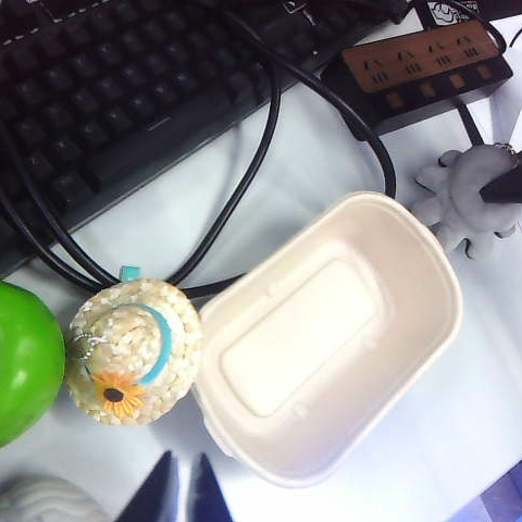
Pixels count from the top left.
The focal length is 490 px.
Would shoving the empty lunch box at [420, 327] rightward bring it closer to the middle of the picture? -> no
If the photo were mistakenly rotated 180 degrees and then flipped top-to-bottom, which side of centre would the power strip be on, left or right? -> left
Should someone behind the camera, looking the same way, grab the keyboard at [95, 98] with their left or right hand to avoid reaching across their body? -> left
